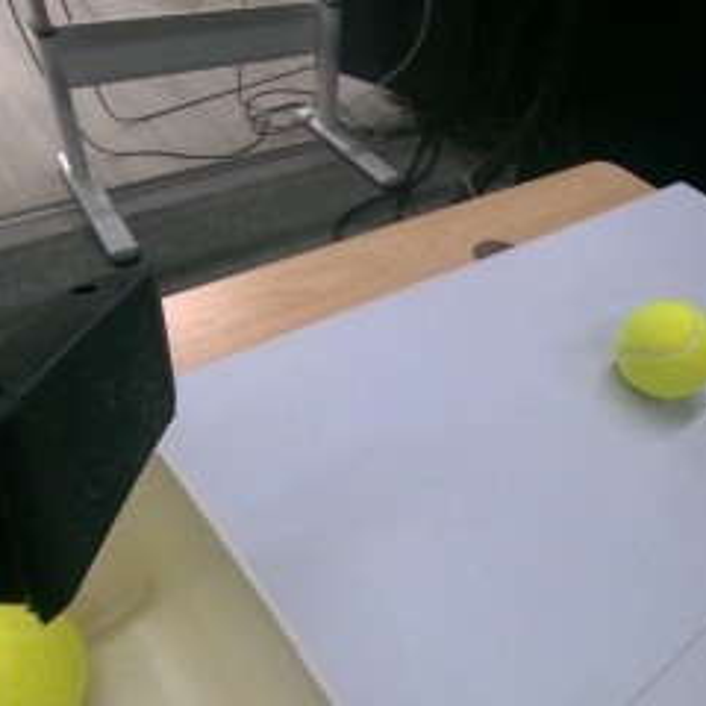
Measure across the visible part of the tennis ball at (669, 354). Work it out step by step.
Actual span ≈ 6.3 cm
Edge pixels: (669, 301), (669, 398)
Span in the image = 398 − 301 = 97 px
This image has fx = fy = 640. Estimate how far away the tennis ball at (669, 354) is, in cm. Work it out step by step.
Depth = focal length × actual span ÷ span in the image = 640 × 6.3 ÷ 97 = 41.6 cm
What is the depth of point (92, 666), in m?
0.276
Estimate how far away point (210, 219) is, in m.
1.670
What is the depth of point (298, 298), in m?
0.505
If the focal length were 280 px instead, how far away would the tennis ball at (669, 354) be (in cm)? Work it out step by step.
Depth = focal length × actual span ÷ span in the image = 280 × 6.3 ÷ 97 = 18.2 cm
